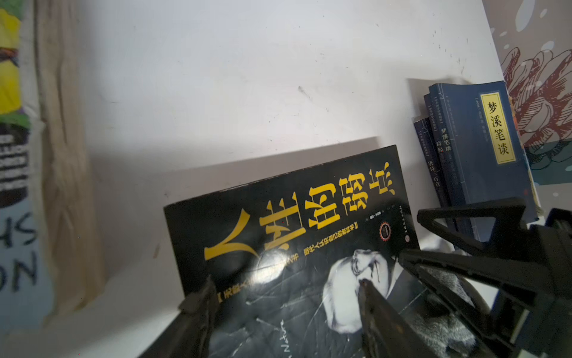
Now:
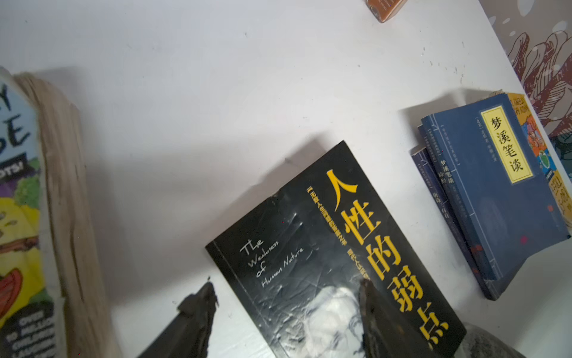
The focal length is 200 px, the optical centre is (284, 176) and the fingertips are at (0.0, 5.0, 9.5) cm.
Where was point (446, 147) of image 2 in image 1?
[448, 116]
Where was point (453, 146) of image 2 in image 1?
[454, 118]
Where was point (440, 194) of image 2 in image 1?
[435, 162]
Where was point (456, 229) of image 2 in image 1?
[443, 198]
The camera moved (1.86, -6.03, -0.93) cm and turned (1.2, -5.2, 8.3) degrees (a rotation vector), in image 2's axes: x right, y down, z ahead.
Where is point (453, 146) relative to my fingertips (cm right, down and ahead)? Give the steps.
Same point in image 1: (454, 118)
Lens distortion: small
Corrected for the turn = (454, 118) rotated by (-1.2, 5.2, -8.3) degrees = (475, 91)
Shift in y = 91 − 146 = -55 px
Pixels from centre = 91 − 176 = -85 px
Depth = (focal length × move down − pixels from centre × move ahead) ÷ shift = (200 × (-6.03) − (-85) × (-0.93)) ÷ (-55) = (-1206 − 79.05) ÷ (-55) = -1285.05 ÷ (-55) = 23.4 cm
Right of the camera ≈ 19.7 cm
Down from the camera ≈ -3.2 cm
From the fingertips = (right, down, depth) − fingertips = (19.7, -3.2, 23.4) − (0.0, 5.0, 9.5) = (19.7, -8.2, 13.9) cm
Between the fingers? no
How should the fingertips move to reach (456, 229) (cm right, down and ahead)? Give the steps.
Same point in image 1: (443, 198)
Lens distortion: small
Corrected for the turn = (443, 198) rotated by (-1.2, 5.2, -8.3) degrees = (477, 178)
Shift in y = 178 − 229 = -51 px
Pixels from centre = 178 − 176 = 2 px
Depth = (focal length × move down − pixels from centre × move ahead) ÷ shift = (200 × (-6.03) − 2 × (-0.93)) ÷ (-51) = (-1206 − (-1.86)) ÷ (-51) = -1204.14 ÷ (-51) = 23.6 cm
Right of the camera ≈ 20.2 cm
Down from the camera ≈ 6.0 cm
From the fingertips = (right, down, depth) − fingertips = (20.2, 6.0, 23.6) − (0.0, 5.0, 9.5) = (20.2, 1.0, 14.1) cm
Between the fingers? no
